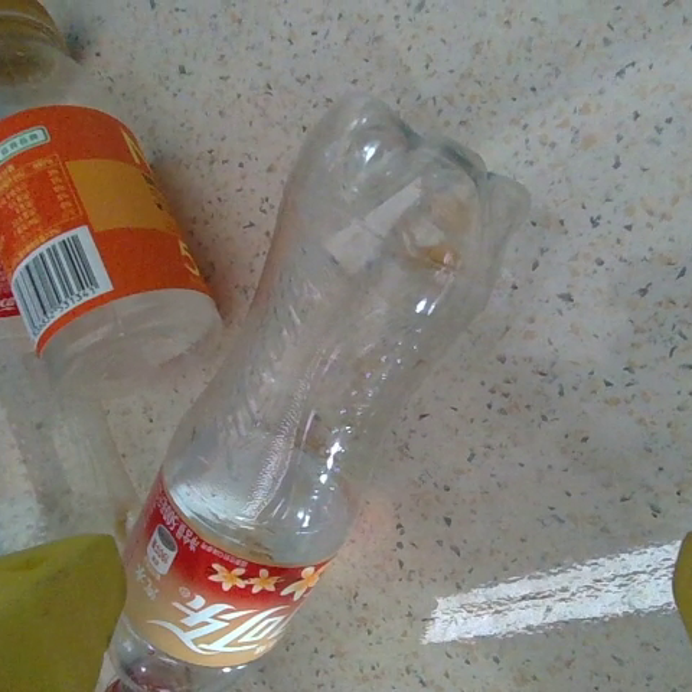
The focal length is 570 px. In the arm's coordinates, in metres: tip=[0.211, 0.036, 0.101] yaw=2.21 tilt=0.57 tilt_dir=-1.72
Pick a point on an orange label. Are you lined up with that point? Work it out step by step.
Orange label: pixel (87, 237)
Where the gripper would land: (518, 444)
Error right in the picture ≈ -0.119 m
Error up in the picture ≈ 0.066 m
Picture right, in the arm's axes = (cos(yaw), sin(yaw)) = (cos(2.21), sin(2.21)) = (-0.597, 0.803)
Picture up, in the arm's axes = (-sin(yaw), cos(yaw)) = (-0.803, -0.597)
Move = error right · picture right + error up · picture up = -0.119 · (-0.597, 0.803) + 0.066 · (-0.803, -0.597) = (0.018, -0.135) m
Goal = tip + move = (0.211, 0.036) + (0.018, -0.135) = (0.229, -0.099) m
Distance to move = √(0.018² + (-0.135)²) = 0.136 m
Lined up (within 0.02 m)? 0.136 ≥ 0.02, so no
